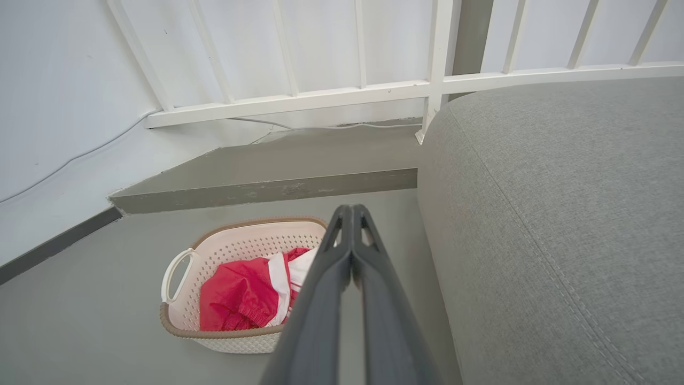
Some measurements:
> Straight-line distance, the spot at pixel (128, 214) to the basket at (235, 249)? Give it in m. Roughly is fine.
I'd say 0.55m.
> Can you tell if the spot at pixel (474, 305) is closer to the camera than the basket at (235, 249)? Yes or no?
yes
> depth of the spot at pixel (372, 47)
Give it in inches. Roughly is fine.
Close to 36in.
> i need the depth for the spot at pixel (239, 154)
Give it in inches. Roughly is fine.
The depth is 36in.
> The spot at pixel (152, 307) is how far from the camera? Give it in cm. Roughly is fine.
The camera is 57cm from the spot at pixel (152, 307).
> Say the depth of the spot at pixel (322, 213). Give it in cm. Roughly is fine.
74cm or so.
